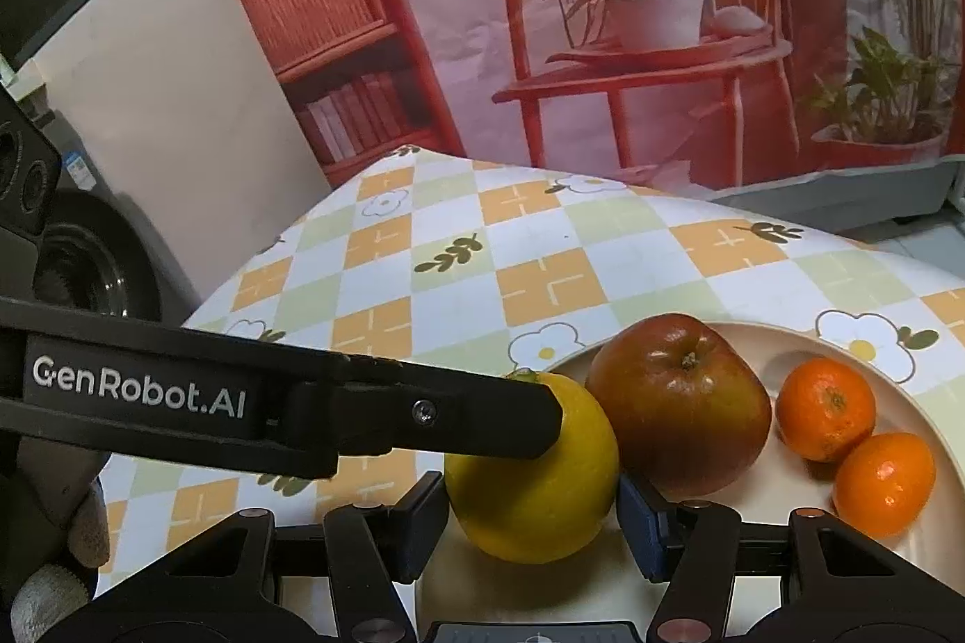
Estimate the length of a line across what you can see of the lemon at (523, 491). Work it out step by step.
Real size ~ 5.2 cm
Edge pixels: (479, 548), (595, 400)
Apparent size = sqrt((595 - 479)**2 + (548 - 400)**2) = 188 px
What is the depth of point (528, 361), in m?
0.263
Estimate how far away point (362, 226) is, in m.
0.408
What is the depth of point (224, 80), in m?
0.813
